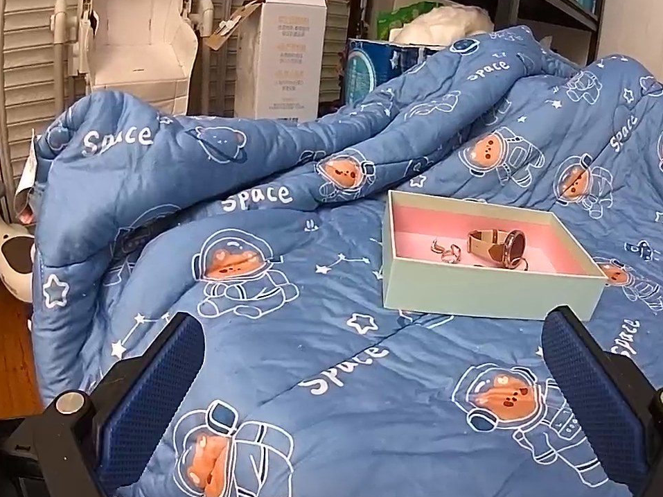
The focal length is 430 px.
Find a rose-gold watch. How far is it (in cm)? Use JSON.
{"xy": [497, 246], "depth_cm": 42.2}
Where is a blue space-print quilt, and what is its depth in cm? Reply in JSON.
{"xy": [375, 390], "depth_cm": 24.6}
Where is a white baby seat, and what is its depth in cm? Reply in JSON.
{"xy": [140, 16], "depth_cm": 116.8}
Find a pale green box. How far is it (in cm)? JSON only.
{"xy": [486, 297], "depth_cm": 33.7}
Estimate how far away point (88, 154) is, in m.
0.319
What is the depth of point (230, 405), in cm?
21.9
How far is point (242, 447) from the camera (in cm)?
20.0
